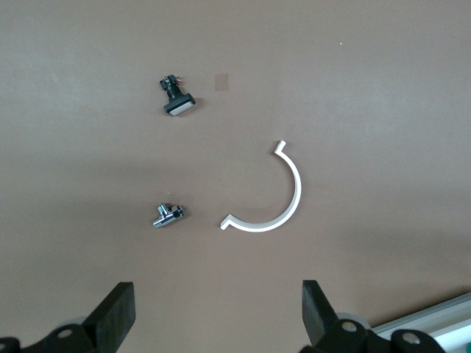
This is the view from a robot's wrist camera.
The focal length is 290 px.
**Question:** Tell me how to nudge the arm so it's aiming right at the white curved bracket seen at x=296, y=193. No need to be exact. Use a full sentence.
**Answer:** Before approaching the white curved bracket seen at x=296, y=193, the arm must first move 11 cm right and 1 cm up.

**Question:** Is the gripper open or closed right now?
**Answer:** It is open, with its two fingers spread wide apart.

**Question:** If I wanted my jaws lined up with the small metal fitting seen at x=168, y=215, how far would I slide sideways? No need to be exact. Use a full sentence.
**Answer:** The side-to-side move that centers the gripper on the small metal fitting seen at x=168, y=215 is 12 cm left.

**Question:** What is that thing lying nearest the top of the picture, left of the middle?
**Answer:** It is a small dark part with a stem and a wider base that has a light grey face.

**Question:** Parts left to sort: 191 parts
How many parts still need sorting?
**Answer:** 191 parts

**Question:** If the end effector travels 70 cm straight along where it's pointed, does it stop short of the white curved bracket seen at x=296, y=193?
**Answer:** no

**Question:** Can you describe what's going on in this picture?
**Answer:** A few small parts are spread out on a plain, greyish-brown surface: a white curved piece, a shiny metal fitting and a dark part with a light grey face. Two black gripper fingers reach in from the bottom edge, and a pale rail-like object shows in the lower right corner.

